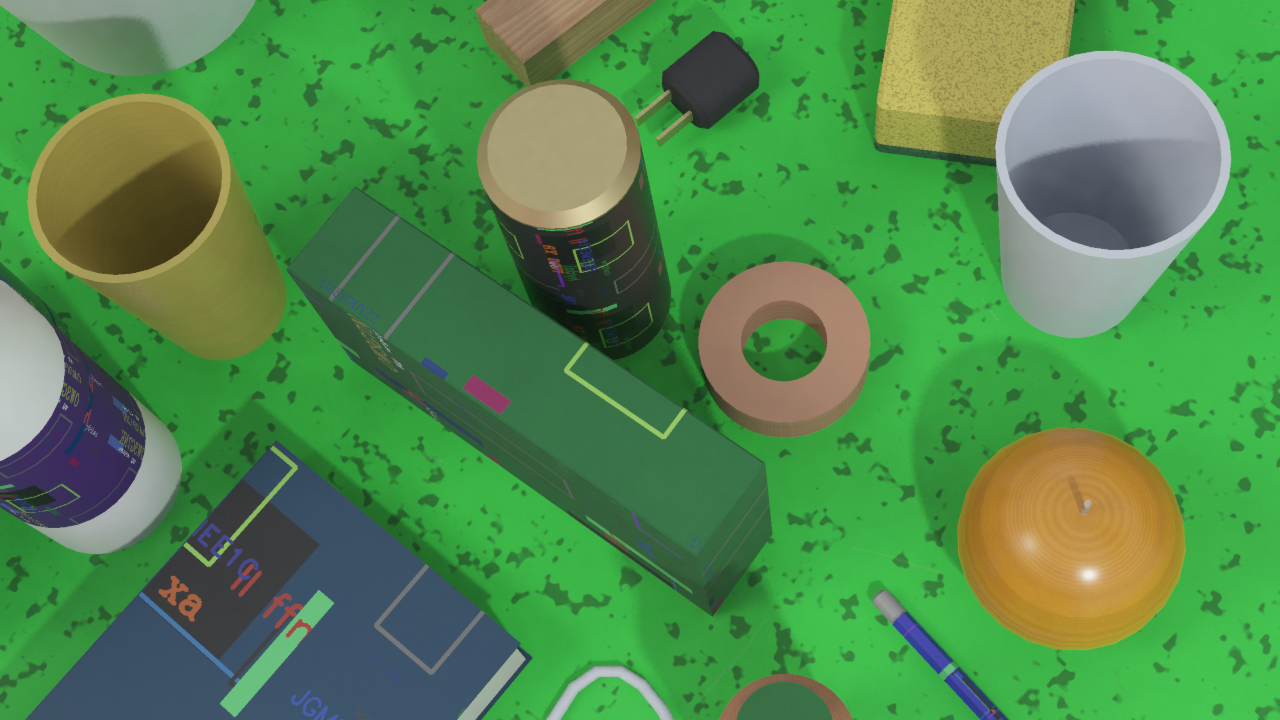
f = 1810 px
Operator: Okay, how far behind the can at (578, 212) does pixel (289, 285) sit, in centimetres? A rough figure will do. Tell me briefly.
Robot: Estimated 15 centimetres.
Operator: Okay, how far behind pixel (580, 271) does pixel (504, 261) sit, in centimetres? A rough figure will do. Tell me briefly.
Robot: Estimated 11 centimetres.
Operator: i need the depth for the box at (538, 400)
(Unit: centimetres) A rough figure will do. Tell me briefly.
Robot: Depth: 59 centimetres.
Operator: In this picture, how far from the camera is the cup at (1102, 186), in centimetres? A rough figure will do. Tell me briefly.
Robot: The camera is 67 centimetres from the cup at (1102, 186).
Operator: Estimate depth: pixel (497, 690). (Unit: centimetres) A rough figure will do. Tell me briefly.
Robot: I'd estimate 65 centimetres.
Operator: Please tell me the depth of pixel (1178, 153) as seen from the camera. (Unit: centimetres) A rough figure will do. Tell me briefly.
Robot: Pixel (1178, 153) sits about 62 centimetres away.
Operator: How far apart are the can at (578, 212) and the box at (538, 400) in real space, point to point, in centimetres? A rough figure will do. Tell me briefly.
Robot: Roughly 6 centimetres in a straight line.
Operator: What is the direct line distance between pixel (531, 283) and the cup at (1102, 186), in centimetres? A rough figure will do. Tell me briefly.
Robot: Around 22 centimetres, point to point.
